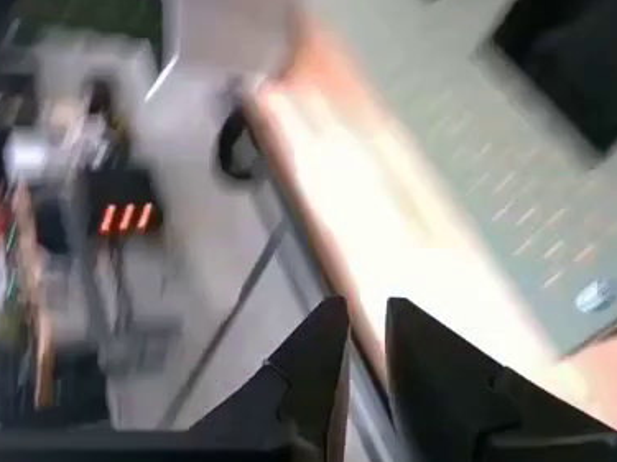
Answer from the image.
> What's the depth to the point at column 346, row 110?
Approximately 55.2 centimetres.
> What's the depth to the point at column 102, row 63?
Approximately 419.5 centimetres.
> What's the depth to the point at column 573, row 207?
Approximately 19.0 centimetres.
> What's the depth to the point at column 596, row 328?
Approximately 18.8 centimetres.
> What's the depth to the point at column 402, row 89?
Approximately 26.0 centimetres.
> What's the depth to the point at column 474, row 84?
Approximately 22.3 centimetres.
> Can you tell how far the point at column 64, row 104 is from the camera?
Approximately 403.9 centimetres.
